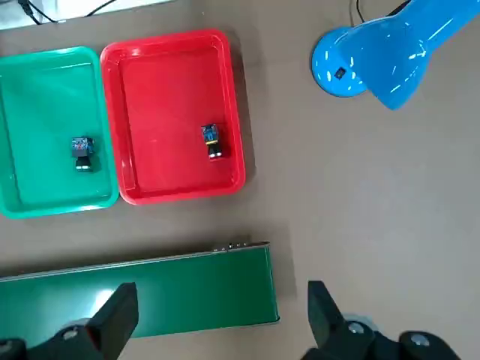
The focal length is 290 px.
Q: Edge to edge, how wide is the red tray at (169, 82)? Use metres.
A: 0.259
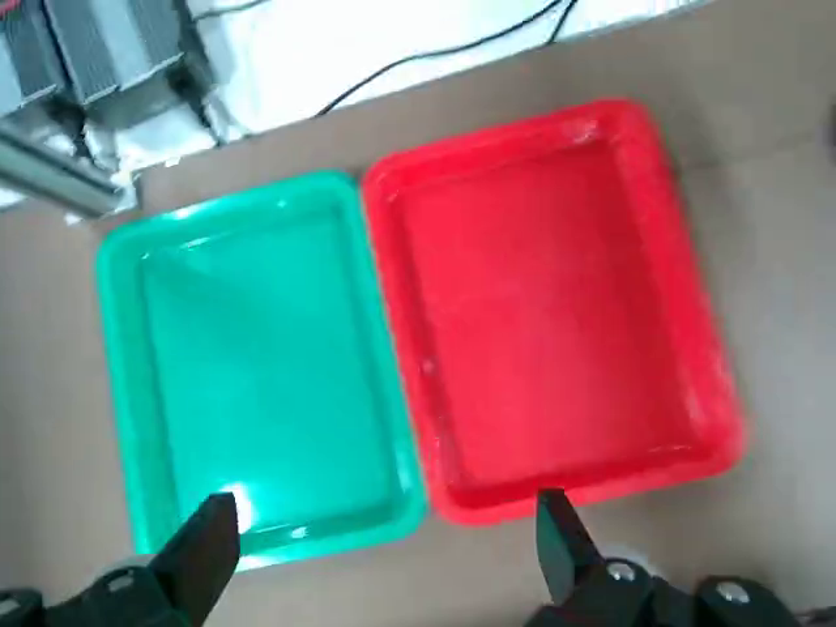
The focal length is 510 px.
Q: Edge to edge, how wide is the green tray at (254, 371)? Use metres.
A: 0.262
